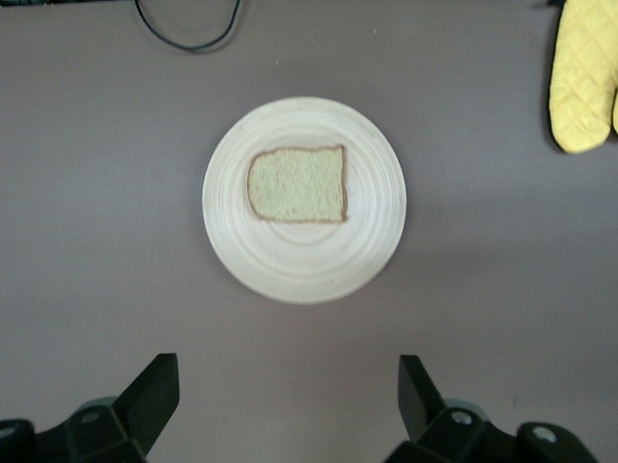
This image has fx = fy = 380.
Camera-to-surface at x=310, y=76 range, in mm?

573

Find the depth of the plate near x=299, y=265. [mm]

590

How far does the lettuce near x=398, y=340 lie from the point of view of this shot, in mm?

not in frame

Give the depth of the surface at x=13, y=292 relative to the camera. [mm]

592

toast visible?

yep

